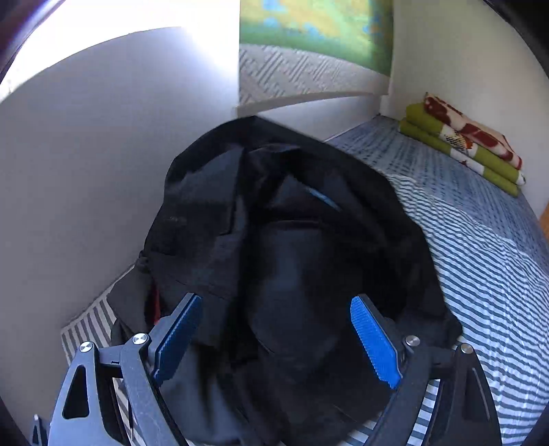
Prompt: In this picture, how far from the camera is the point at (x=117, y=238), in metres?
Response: 0.32 metres

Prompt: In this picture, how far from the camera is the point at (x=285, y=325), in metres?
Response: 0.17 metres

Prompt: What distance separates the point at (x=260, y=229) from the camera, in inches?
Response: 9 inches

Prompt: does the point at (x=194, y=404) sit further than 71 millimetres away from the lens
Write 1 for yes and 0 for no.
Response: 1

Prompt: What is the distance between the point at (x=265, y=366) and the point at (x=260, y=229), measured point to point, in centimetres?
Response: 14 centimetres

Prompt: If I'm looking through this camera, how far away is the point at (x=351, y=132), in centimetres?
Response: 91 centimetres

